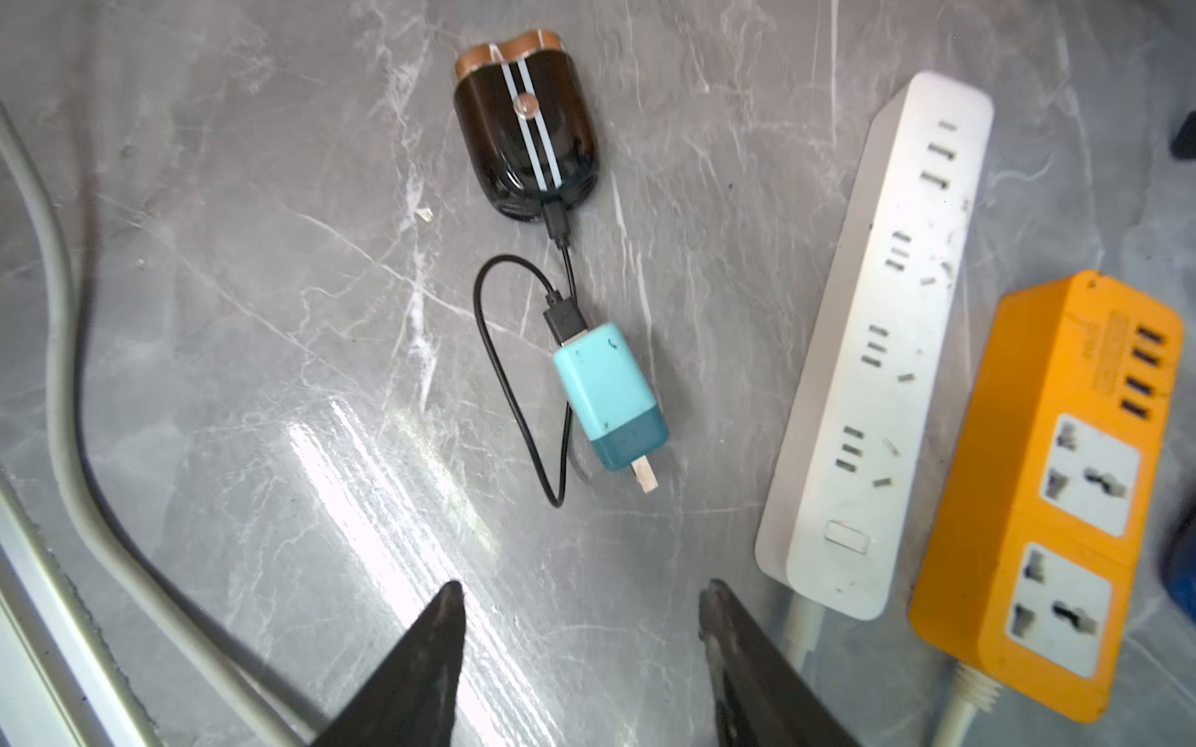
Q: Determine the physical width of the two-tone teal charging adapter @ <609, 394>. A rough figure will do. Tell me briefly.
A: Roughly 0.03m.
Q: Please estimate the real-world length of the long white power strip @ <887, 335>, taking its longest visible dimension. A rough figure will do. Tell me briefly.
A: close to 0.23m
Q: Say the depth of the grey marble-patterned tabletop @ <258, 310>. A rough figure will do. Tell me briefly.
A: Approximately 0.19m.
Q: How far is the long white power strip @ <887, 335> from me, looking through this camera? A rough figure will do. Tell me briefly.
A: About 0.17m.
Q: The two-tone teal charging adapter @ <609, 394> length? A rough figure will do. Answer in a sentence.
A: It measures roughly 0.07m.
